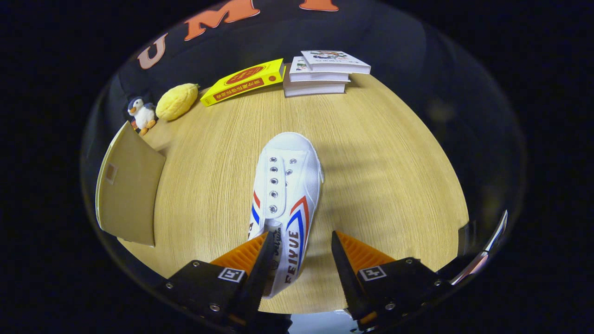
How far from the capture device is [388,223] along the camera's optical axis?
17.0cm

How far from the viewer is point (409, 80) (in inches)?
18.32

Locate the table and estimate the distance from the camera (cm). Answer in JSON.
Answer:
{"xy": [395, 176], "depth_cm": 20.4}

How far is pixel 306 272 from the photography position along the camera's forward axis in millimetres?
144

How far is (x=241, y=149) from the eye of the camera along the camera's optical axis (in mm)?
255

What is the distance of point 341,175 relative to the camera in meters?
0.21

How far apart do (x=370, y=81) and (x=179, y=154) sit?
576 millimetres

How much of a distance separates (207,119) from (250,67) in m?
0.27

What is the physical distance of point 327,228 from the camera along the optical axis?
0.18 meters

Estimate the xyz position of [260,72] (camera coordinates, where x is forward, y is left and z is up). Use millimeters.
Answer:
(309, 113, 308)

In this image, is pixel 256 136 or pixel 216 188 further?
pixel 256 136

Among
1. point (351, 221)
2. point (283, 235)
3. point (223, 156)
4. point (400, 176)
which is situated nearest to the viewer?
point (283, 235)

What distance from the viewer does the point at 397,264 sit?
0.07 m

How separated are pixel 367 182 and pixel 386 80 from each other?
0.68 meters

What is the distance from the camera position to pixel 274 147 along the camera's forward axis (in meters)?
0.19

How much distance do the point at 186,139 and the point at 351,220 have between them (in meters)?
0.41

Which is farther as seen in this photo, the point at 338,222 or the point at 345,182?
the point at 345,182

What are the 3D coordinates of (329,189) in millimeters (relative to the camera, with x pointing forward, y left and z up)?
(205, -36, -25)
